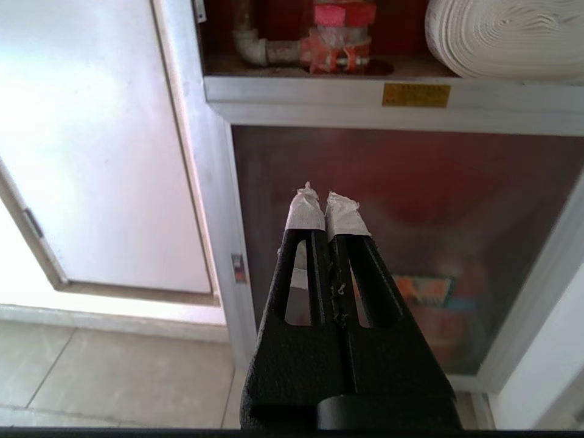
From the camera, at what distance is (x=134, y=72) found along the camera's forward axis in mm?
827

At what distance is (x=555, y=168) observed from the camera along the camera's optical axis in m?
0.601

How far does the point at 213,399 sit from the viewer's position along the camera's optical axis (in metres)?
1.189

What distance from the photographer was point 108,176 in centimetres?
100.1

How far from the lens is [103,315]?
1326 millimetres

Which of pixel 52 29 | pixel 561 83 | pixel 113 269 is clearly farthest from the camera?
pixel 113 269

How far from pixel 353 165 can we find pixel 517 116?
9.67 inches

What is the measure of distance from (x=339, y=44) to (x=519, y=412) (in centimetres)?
88.9

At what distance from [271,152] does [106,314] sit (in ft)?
3.259

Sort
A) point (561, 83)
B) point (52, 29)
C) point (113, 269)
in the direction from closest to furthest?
point (561, 83) → point (52, 29) → point (113, 269)

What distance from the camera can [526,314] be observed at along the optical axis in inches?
31.45

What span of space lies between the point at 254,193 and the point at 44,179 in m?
0.674

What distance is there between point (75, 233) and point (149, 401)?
552 mm

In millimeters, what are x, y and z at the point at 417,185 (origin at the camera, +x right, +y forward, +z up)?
(209, 658, 56)

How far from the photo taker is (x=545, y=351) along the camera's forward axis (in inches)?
31.36

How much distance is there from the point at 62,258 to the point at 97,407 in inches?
18.34

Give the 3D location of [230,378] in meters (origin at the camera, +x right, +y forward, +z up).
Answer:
(-0.195, 1.240, -0.504)

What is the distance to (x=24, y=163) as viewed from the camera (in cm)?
100.9

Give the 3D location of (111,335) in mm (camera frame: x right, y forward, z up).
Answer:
(-629, 1357, -406)

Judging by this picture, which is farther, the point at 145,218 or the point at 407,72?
the point at 145,218

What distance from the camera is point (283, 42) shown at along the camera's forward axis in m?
0.624

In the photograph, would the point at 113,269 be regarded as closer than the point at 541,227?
No

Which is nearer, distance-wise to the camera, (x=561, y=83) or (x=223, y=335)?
(x=561, y=83)
